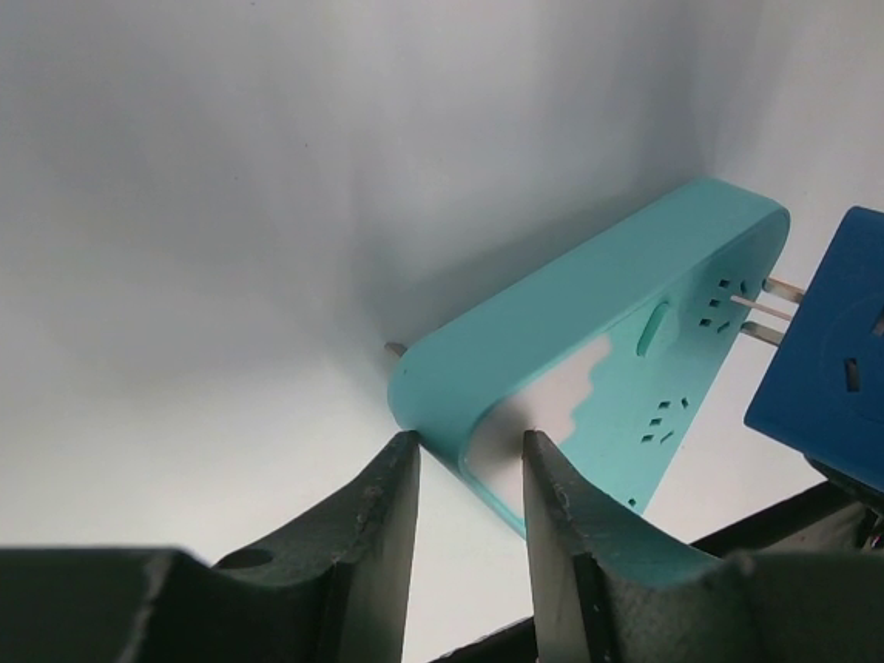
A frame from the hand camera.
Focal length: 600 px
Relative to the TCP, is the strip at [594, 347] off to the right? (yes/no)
yes
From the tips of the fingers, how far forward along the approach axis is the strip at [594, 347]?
Approximately 1.9 cm.
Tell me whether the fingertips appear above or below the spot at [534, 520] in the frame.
In the frame, the fingertips are above the spot at [534, 520].
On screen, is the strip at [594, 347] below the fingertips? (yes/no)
No.
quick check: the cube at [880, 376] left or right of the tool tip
Right, that's it.
